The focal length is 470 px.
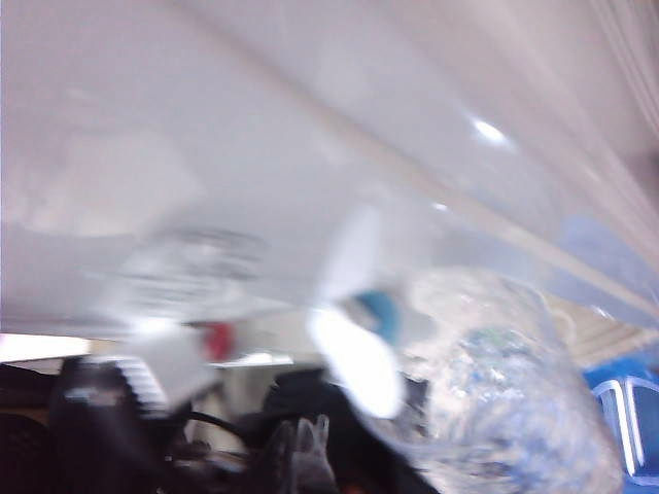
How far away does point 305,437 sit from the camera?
0.087m

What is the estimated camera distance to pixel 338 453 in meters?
0.193

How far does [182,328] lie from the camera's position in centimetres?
16.3

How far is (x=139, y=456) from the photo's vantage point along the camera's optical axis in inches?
5.76

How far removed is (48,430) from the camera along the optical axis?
44.78 inches

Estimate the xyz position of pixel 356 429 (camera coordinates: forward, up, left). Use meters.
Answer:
(0.198, -0.078, -0.009)

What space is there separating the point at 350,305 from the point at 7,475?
117.7 centimetres

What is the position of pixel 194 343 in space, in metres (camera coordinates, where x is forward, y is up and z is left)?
(0.162, -0.034, 0.049)

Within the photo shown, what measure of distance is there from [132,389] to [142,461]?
23 millimetres

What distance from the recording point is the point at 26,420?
1.134 metres

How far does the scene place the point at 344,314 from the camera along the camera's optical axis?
157mm

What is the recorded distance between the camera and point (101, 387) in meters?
0.145

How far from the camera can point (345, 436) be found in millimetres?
196

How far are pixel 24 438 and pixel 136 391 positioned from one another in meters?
1.211

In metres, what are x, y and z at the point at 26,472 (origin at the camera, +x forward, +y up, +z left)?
(1.017, -0.497, 0.675)

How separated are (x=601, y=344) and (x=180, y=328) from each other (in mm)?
259
